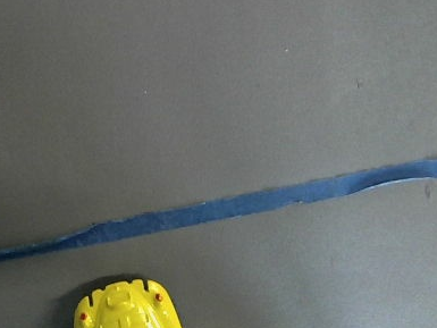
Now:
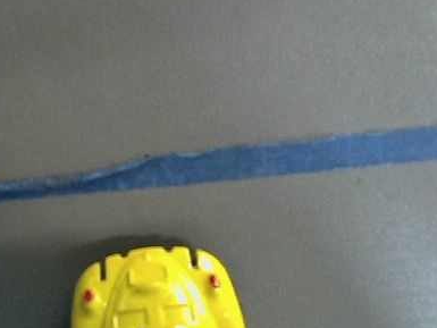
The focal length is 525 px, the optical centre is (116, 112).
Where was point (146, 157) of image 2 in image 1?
[93, 224]
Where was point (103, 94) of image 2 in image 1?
[63, 187]
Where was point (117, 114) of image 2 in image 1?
[72, 198]
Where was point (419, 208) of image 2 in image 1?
[262, 241]
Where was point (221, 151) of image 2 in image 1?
[138, 216]
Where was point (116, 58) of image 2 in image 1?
[69, 165]
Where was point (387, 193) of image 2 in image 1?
[242, 233]
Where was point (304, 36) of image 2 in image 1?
[178, 144]
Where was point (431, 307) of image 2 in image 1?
[282, 305]
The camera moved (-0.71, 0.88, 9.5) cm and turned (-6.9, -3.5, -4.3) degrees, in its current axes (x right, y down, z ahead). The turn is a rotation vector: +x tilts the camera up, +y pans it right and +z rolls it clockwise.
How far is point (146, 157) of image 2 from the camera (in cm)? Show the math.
Same point in image 1: (93, 224)
Lens distortion: small
Without the rotation = (93, 224) rotated by (6.9, 3.5, 4.3) degrees = (119, 158)
Disparity in x = 119 - 146 = -27 px
Pixels from centre = 119 - 116 = 3 px
Depth = (focal length * move right - pixels from centre * move ahead) / disparity = (525 * (-0.71) - 3 * 9.5) / (-27) = (-372.75 - 28.5) / (-27) = -401.25 / (-27) = 14.9 cm
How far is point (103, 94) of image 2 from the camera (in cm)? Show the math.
Same point in image 1: (63, 187)
Lens distortion: small
Without the rotation = (63, 187) rotated by (6.9, 3.5, 4.3) degrees = (93, 120)
Disparity in y = 120 - 94 = 26 px
Pixels from centre = 120 - 112 = 8 px
Depth = (focal length * move down - pixels from centre * move ahead) / disparity = (525 * 0.88 - 8 * 9.5) / 26 = (462 - 76) / 26 = 386 / 26 = 14.8 cm
